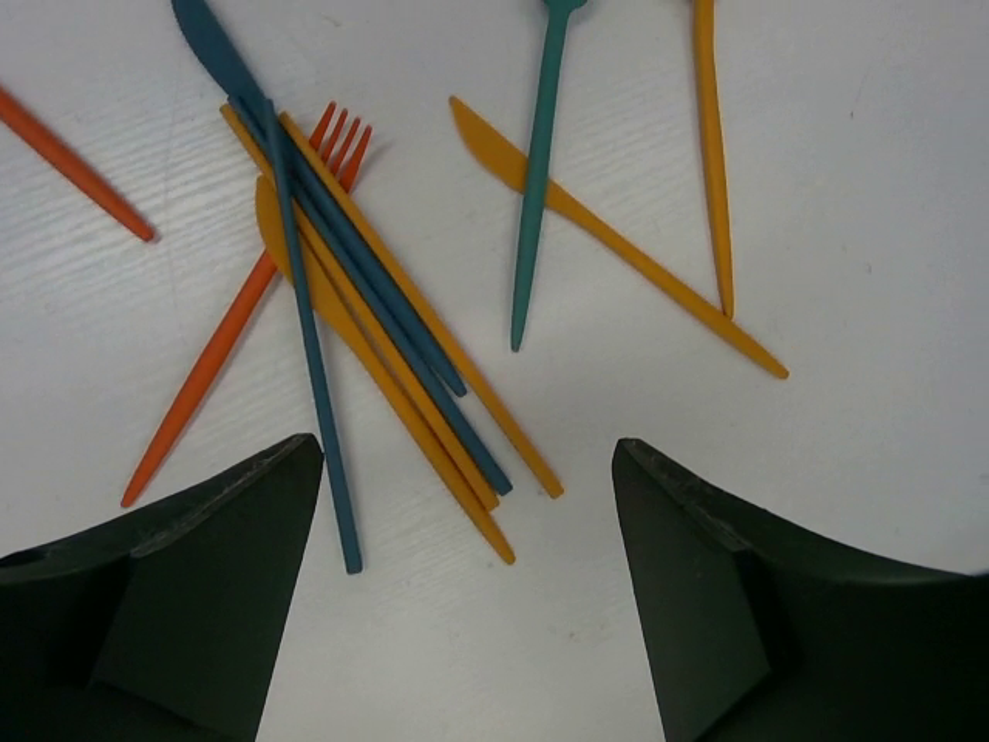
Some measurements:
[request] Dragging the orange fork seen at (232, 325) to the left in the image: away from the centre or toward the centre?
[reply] away from the centre
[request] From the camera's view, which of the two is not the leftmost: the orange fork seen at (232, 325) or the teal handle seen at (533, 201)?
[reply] the teal handle
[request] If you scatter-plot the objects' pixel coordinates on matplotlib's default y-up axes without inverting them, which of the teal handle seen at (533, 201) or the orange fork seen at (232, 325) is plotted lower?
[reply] the teal handle
